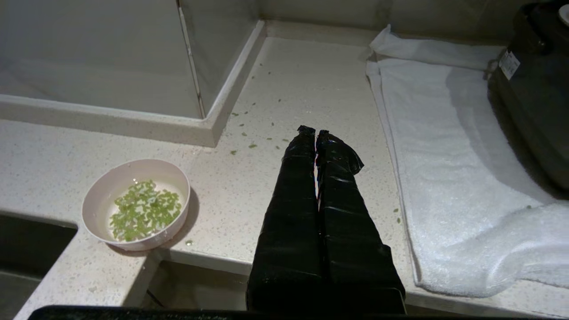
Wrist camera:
From where the picture was taken, the towel at pixel (453, 178) is about 43 cm away.
From the look of it, the bowl at pixel (136, 204) is 37 cm from the camera.
The distance from the camera to pixel (252, 79) comes out to 60 cm.
From the look of it, pixel (385, 194) is 41 cm from the camera.
Of pixel (259, 28) and pixel (138, 223), the more remote from the camera is pixel (259, 28).
The distance from the camera to pixel (207, 125) comes out to 44 cm.
